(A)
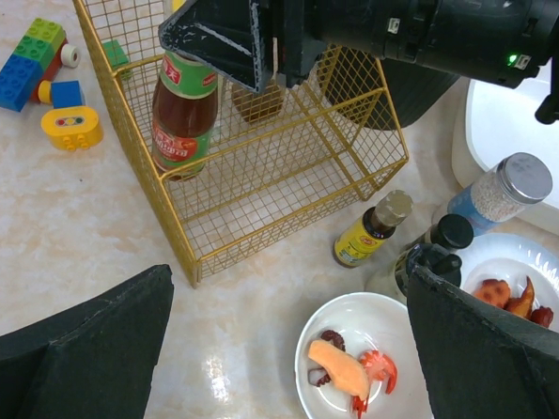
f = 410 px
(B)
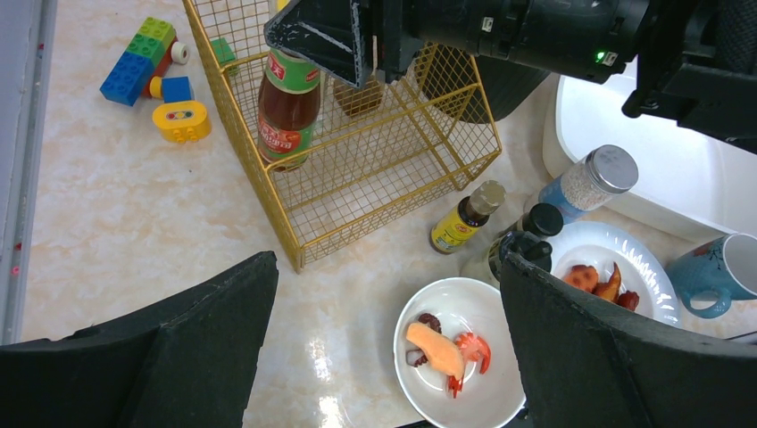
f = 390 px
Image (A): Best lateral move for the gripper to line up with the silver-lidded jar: right.
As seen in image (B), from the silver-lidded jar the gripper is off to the left.
